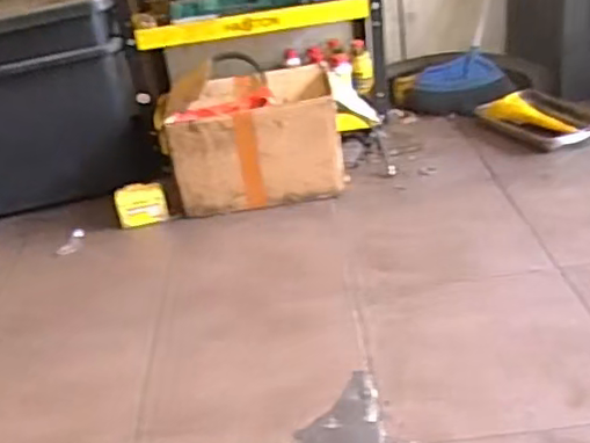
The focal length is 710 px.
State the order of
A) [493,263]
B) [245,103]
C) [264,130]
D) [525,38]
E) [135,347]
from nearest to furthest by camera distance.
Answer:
[135,347] → [493,263] → [264,130] → [245,103] → [525,38]

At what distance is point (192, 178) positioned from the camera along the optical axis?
5.666ft

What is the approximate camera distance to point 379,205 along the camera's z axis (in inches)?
68.48

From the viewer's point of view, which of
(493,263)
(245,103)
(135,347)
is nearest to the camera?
(135,347)

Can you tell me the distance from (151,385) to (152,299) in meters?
0.22

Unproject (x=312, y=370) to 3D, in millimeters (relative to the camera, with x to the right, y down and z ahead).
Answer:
(30, 263, 1258)

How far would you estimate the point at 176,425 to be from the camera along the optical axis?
1164 mm

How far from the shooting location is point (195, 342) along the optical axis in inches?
51.73

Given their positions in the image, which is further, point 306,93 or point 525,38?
point 525,38

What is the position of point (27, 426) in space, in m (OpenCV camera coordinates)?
(-0.457, 0.349, 1.189)

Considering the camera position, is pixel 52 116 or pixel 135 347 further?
pixel 52 116

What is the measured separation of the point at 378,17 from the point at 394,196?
1.598 feet

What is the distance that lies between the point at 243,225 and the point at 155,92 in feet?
1.73

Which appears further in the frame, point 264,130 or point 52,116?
point 52,116

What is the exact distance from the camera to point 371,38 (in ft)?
6.25

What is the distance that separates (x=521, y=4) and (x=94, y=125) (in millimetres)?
1317

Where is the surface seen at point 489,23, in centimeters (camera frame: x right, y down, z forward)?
(60.1, -61.2, 222.6)

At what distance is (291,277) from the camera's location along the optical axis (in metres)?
1.48

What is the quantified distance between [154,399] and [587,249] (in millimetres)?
866

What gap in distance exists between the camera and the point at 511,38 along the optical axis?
2.23 meters

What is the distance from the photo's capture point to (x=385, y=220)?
168.1 centimetres

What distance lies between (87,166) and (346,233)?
794mm

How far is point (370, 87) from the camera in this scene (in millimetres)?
1999
